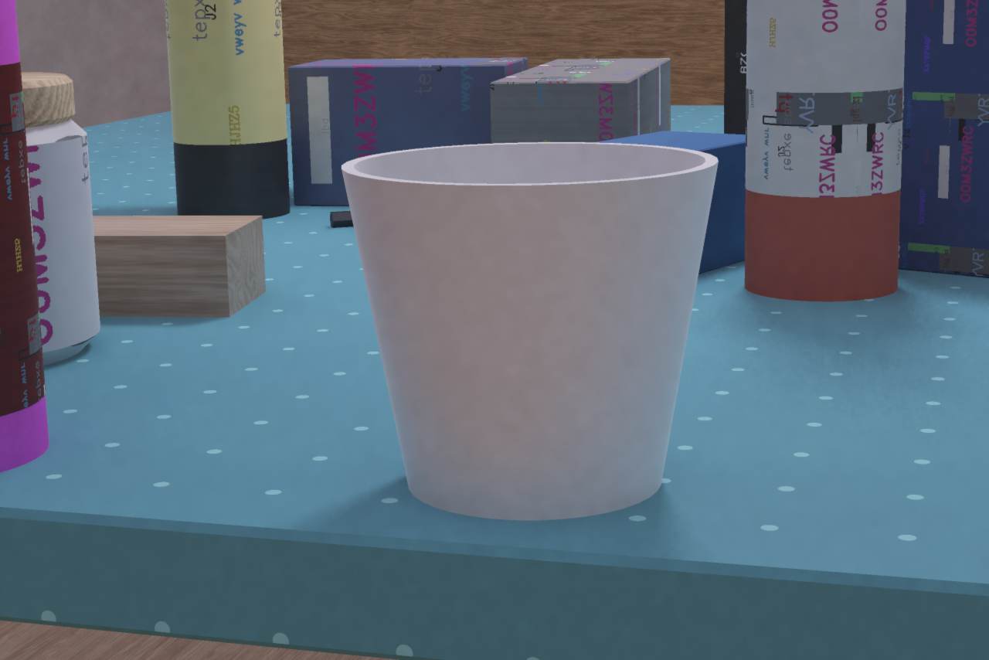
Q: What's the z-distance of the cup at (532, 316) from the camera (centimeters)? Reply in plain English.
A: Its depth is about 39.1 cm.
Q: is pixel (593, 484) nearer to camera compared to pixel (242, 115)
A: yes
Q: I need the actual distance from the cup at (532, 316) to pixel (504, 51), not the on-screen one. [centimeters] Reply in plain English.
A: ~403.6 cm
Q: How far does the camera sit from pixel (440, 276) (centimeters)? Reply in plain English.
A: Approximately 39.3 cm.
